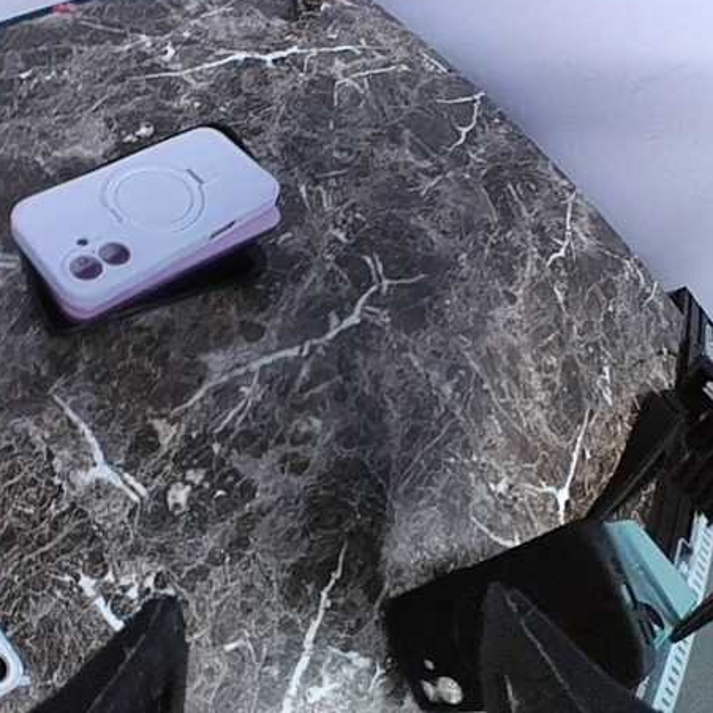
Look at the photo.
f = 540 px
What's the lateral misalignment of the pale phone @ column 108, row 234 relative to the jaws?
1. 11.2 centimetres right 2. 11.2 centimetres left
2.

How far should I advance the hand so its fingertips are level with the pale phone @ column 108, row 234?
1. 33.4 centimetres 2. 57.6 centimetres 3. 99.2 centimetres 4. 19.4 centimetres
4.

On the wrist camera, does the arm need to shift up or down to be pointed dead at the pale phone @ column 108, row 234?
1. down 2. up
2.

